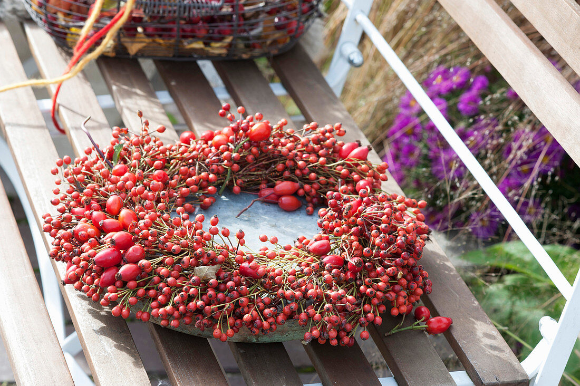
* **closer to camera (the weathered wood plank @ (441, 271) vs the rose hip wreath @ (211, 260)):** rose hip wreath
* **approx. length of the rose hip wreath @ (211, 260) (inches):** 10.9
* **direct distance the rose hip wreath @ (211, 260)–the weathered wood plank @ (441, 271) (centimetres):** 21.9
